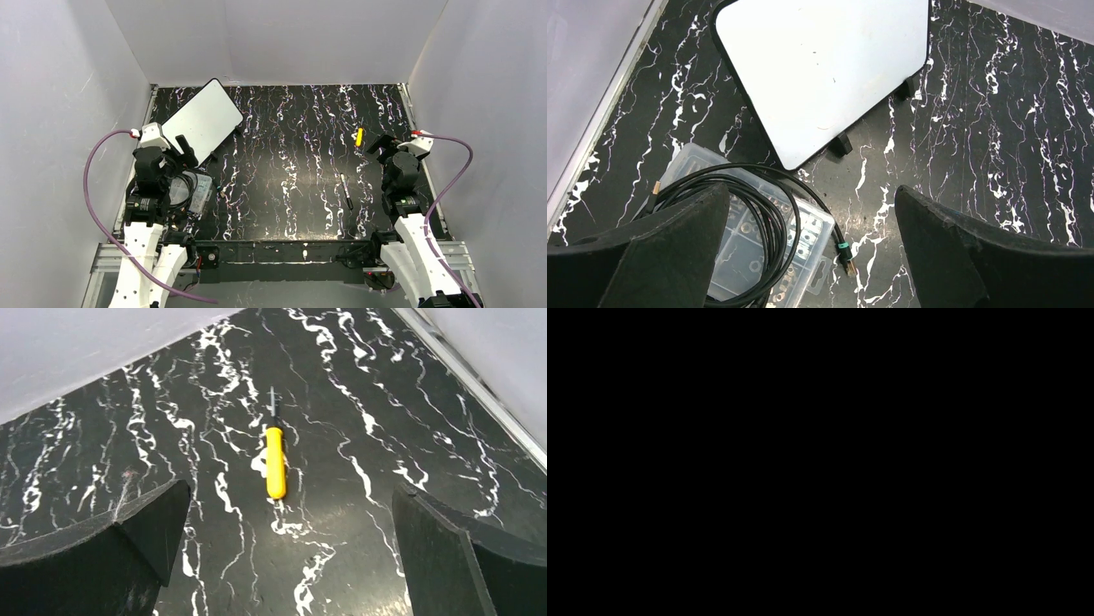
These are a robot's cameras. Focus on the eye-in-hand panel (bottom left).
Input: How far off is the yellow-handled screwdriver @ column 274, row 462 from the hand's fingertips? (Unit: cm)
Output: about 23.9 centimetres
